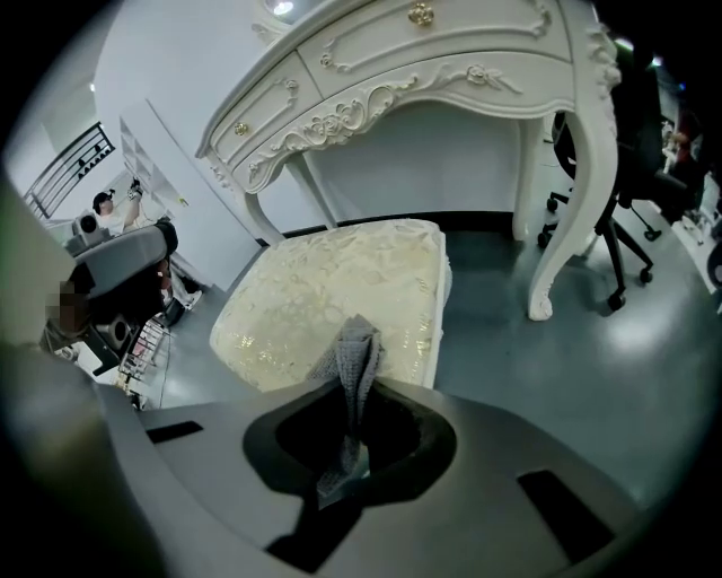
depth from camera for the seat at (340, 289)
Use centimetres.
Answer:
About 16.7 centimetres
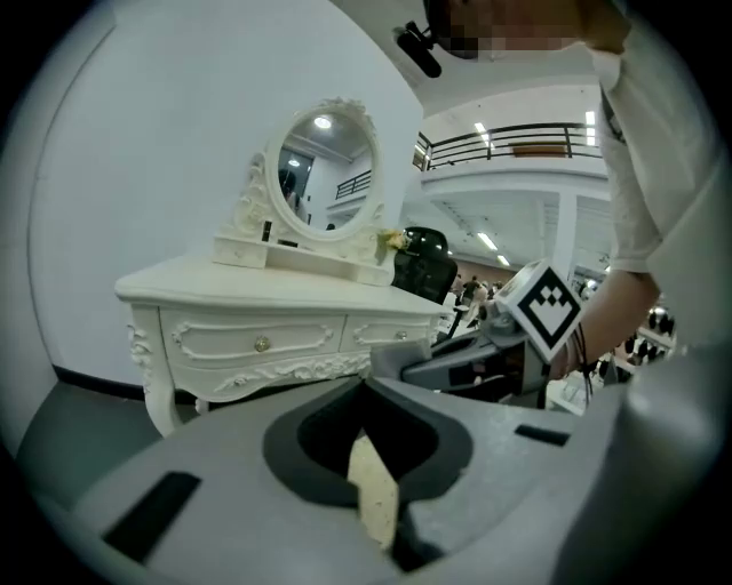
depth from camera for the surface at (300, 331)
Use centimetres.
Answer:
About 36.5 centimetres
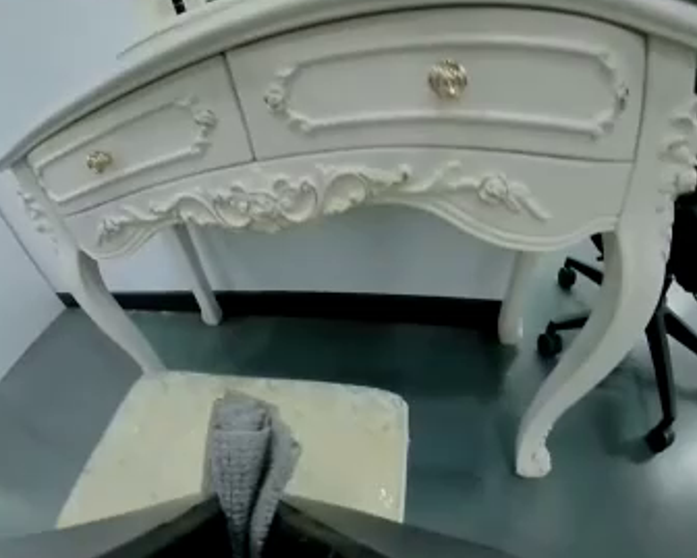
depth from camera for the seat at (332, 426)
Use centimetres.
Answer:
About 27.4 centimetres
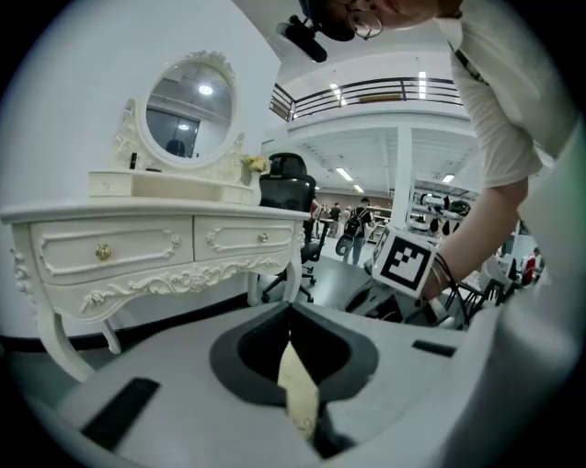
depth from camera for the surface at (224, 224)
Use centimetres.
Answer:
About 35.2 centimetres
